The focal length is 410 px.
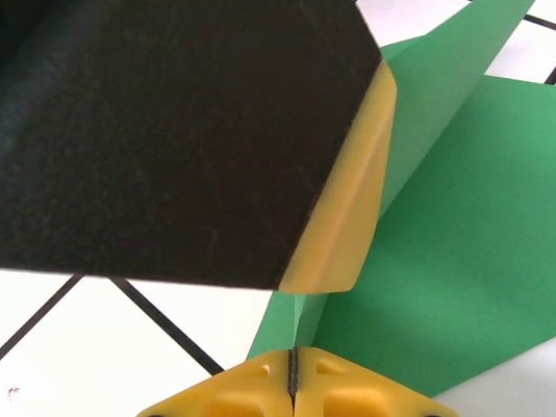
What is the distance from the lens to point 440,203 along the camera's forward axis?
0.490 ft

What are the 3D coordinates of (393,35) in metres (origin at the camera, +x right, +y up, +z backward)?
(0.054, 0.081, -0.193)

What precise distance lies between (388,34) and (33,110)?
19.0 cm

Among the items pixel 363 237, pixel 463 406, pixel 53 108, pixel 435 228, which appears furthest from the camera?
pixel 435 228

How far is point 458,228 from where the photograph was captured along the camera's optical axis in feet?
0.47

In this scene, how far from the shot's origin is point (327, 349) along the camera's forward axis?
13.1 centimetres

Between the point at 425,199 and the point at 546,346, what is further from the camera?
the point at 425,199

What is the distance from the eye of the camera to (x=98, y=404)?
13.3 cm

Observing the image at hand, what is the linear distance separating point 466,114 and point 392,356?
0.10m

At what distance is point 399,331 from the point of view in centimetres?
13.1

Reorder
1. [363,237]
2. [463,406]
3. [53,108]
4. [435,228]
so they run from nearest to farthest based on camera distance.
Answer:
[53,108], [363,237], [463,406], [435,228]

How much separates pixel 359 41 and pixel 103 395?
0.14 meters

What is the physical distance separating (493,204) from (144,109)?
0.14 metres

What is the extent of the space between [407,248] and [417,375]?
0.04 m

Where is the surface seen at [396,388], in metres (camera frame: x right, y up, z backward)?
(0.021, -0.031, -0.070)

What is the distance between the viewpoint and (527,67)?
0.568 feet

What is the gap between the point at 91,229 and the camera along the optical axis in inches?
1.43

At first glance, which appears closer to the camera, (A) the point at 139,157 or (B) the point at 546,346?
(A) the point at 139,157

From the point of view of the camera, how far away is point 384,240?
0.15m

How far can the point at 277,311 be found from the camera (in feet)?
0.46

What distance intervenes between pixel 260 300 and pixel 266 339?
0.01 metres

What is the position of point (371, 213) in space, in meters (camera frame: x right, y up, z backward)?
(0.015, -0.001, -0.064)
